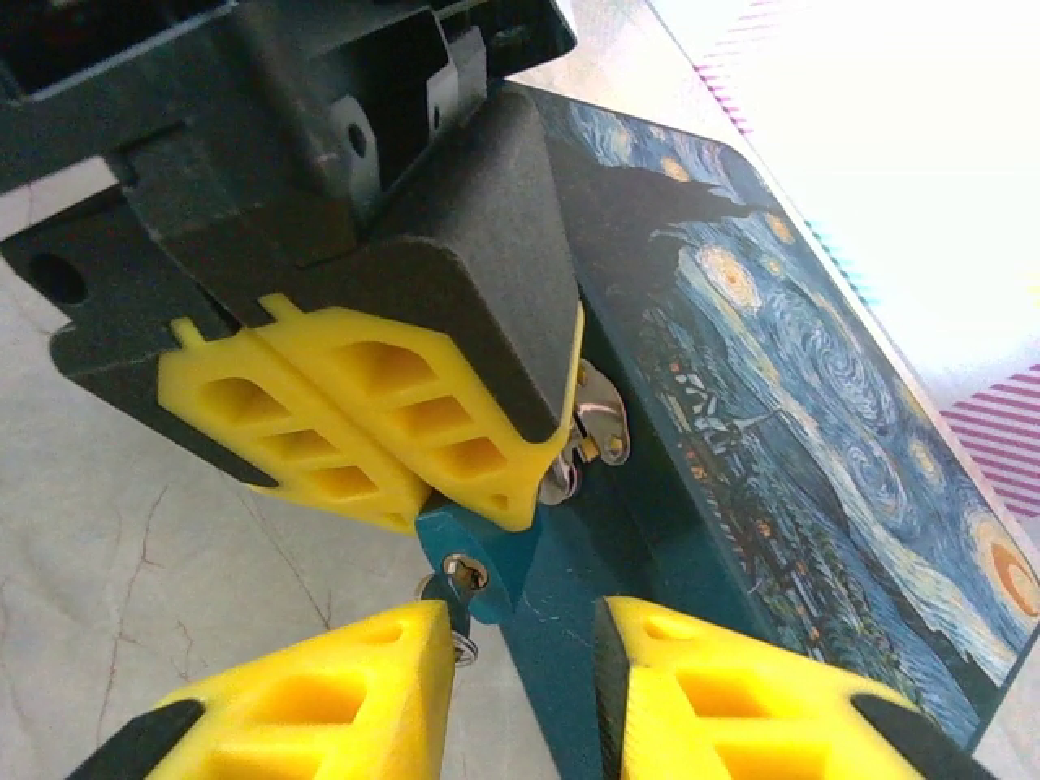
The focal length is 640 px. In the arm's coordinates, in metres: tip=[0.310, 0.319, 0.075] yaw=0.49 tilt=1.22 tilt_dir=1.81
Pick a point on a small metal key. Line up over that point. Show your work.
Small metal key: at (465, 626)
Spot straight below the gripper: (471, 657)
Error right in the picture ≈ -0.001 m
Error up in the picture ≈ 0.004 m
Picture right, in the arm's axes = (cos(yaw), sin(yaw)) = (cos(0.49), sin(0.49)) = (0.882, 0.471)
Picture up, in the arm's axes = (-sin(yaw), cos(yaw)) = (-0.471, 0.882)
Move = error right * picture right + error up * picture up = -0.001 * (0.882, 0.471) + 0.004 * (-0.471, 0.882) = (-0.003, 0.003) m
New position = tip + move = (0.310, 0.319) + (-0.003, 0.003) = (0.307, 0.322) m
Distance to move = sqrt((-0.003)^2 + 0.003^2) = 0.004 m
Already lined up (within 0.02 m)? 0.004 < 0.02, so yes
